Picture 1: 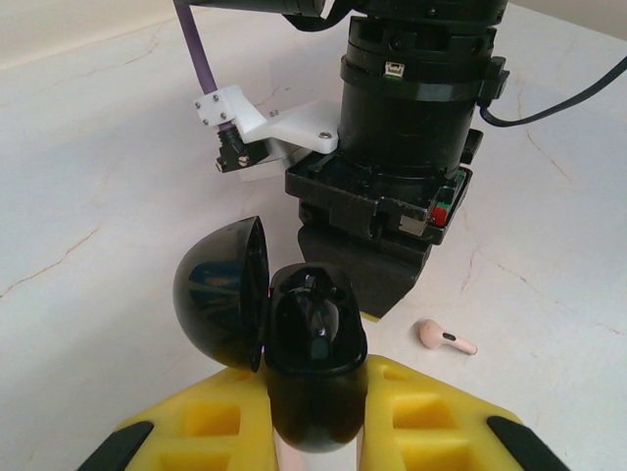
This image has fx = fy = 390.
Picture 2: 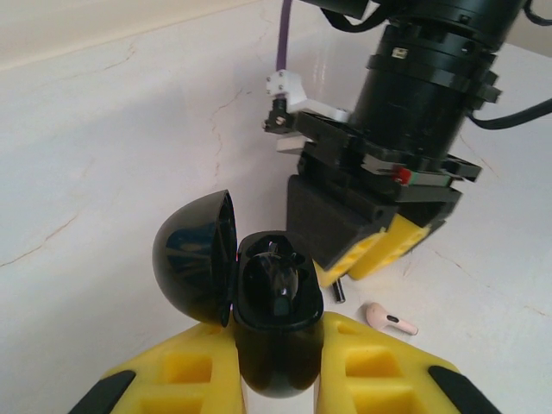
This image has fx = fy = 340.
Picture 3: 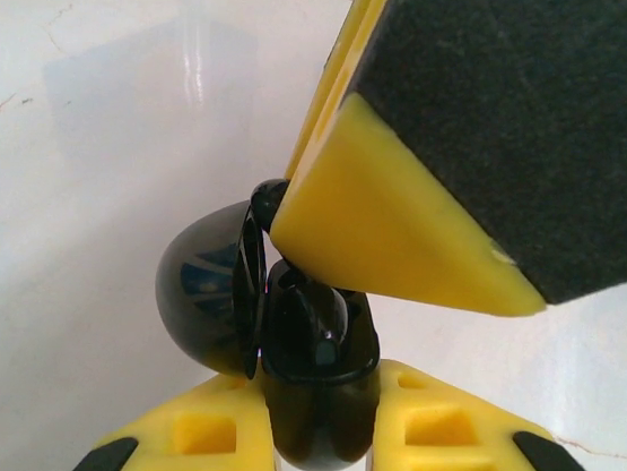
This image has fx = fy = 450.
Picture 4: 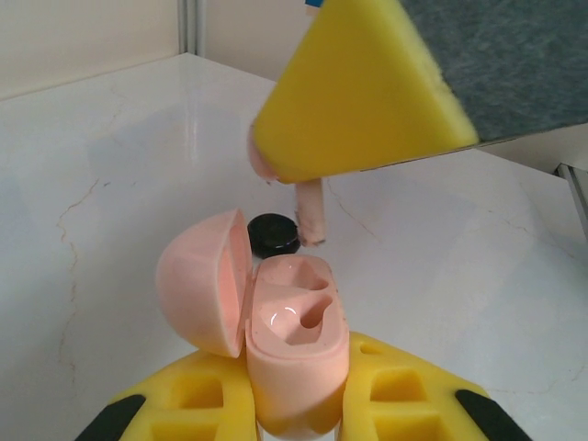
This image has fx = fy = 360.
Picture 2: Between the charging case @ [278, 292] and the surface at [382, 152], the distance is 100 millimetres.
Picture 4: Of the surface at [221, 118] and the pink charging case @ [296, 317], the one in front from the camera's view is the pink charging case @ [296, 317].
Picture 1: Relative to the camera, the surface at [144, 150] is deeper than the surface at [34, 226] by 56 millimetres.
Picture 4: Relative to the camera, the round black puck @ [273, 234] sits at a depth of 309 millimetres.
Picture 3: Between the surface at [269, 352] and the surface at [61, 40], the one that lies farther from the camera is the surface at [61, 40].
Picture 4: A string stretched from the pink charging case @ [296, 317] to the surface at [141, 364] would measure 185 millimetres.
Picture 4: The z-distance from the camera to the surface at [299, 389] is 65 millimetres.
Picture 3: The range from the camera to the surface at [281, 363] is 72 millimetres.
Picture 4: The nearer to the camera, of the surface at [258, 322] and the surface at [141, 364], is the surface at [258, 322].
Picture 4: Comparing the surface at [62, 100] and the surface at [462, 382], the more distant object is the surface at [62, 100].
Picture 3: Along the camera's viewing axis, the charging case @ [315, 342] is 70 millimetres out.
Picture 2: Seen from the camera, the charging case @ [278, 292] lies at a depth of 70 millimetres.
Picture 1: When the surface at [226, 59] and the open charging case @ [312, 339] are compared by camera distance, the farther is the surface at [226, 59].
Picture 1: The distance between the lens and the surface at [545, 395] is 206 millimetres.
